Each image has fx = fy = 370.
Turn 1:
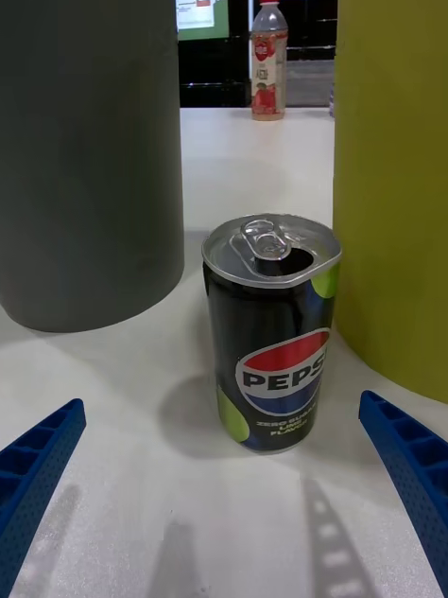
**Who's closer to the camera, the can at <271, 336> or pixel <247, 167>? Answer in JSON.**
{"value": "can at <271, 336>"}

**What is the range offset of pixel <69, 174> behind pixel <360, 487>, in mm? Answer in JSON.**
{"value_mm": 33}

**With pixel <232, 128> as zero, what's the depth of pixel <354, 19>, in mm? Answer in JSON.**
{"value_mm": -566}

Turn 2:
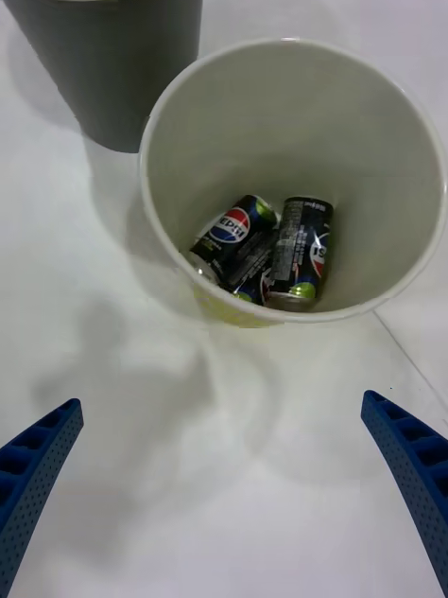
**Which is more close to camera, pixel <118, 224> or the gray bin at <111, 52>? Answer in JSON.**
{"value": "gray bin at <111, 52>"}

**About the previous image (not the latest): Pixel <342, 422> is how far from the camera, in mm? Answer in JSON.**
{"value_mm": 195}

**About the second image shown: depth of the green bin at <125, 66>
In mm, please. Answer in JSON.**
{"value_mm": 342}

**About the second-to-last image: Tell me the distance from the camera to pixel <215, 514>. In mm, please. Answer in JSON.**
{"value_mm": 161}

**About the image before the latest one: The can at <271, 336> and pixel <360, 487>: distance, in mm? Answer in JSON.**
{"value_mm": 91}

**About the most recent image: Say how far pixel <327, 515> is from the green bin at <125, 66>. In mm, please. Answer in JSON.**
{"value_mm": 508}

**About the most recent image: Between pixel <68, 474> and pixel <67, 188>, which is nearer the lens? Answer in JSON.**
{"value": "pixel <68, 474>"}

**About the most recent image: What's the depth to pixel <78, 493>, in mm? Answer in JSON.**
{"value_mm": 388}

